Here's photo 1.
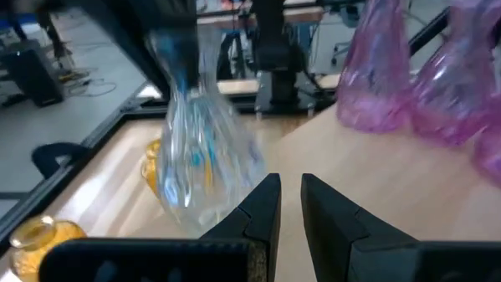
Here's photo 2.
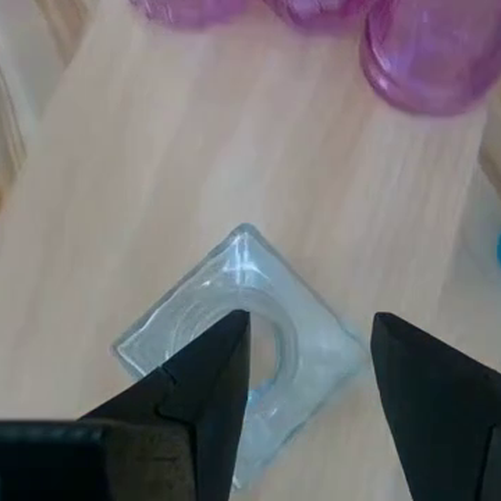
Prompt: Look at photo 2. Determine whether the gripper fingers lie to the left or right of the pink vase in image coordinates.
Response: Left

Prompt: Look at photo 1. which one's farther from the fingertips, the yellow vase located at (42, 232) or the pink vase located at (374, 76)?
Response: The yellow vase

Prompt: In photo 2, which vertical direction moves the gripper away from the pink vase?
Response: Down

